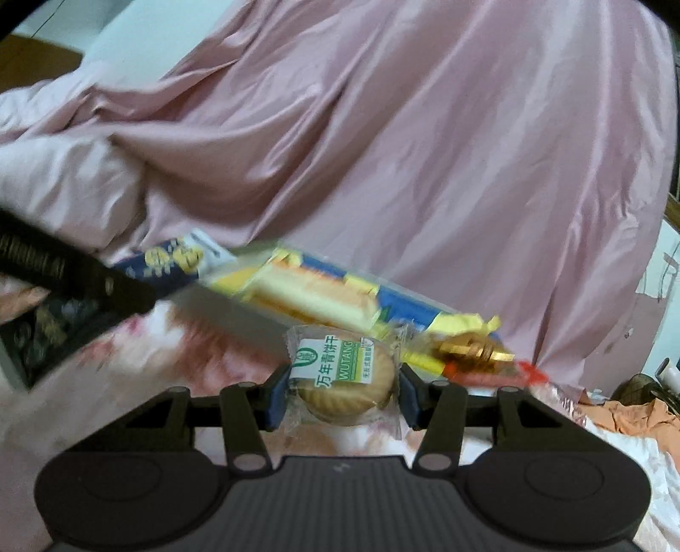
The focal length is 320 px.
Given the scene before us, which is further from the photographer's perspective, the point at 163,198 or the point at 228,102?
the point at 228,102

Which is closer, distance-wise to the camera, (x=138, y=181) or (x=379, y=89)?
(x=138, y=181)

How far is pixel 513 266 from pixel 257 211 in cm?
47.2

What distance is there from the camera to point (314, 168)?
0.453m

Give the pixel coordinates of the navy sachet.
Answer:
(179, 259)

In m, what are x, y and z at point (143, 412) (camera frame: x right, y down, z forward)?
(-0.055, 0.033, 0.070)

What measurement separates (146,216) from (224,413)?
0.452 metres

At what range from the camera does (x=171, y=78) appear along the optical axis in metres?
0.370

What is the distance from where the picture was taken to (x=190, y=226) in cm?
42.8

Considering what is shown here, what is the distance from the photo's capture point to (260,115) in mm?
427

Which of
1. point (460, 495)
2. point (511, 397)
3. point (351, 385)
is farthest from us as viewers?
point (351, 385)

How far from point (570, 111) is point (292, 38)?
54.1 centimetres

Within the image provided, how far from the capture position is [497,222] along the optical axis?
499 mm

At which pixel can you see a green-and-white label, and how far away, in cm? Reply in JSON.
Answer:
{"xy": [346, 361], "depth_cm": 12.8}

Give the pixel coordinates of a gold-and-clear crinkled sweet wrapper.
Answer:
[472, 353]

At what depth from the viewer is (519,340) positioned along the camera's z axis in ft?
1.902

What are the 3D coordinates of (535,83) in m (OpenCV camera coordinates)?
(0.351, -0.386, 0.394)

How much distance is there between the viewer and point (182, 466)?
0.050m

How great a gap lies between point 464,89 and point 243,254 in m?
0.512

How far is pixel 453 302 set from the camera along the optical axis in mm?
564

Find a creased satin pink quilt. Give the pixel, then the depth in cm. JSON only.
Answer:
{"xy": [425, 149], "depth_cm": 52.5}
